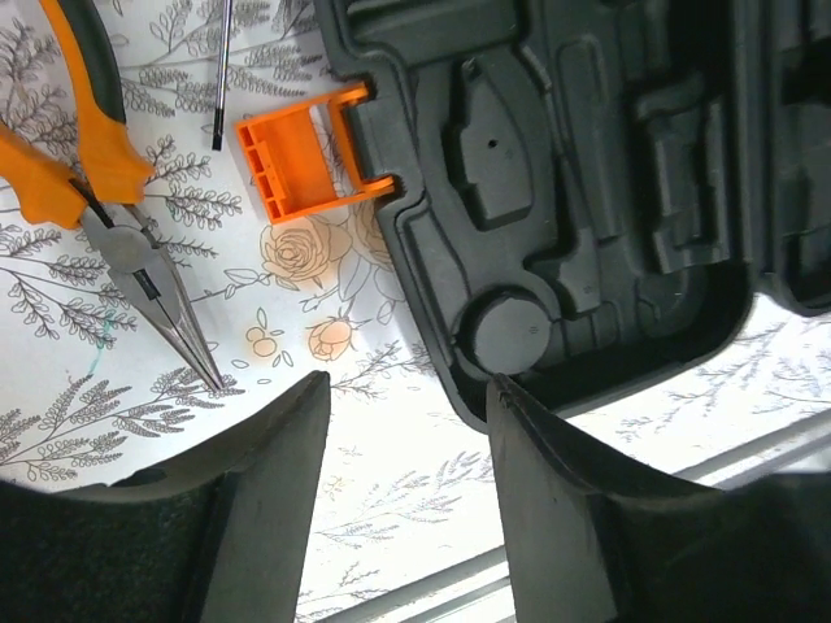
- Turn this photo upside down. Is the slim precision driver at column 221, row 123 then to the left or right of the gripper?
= right
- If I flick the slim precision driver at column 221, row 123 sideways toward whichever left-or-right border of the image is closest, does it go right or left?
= left
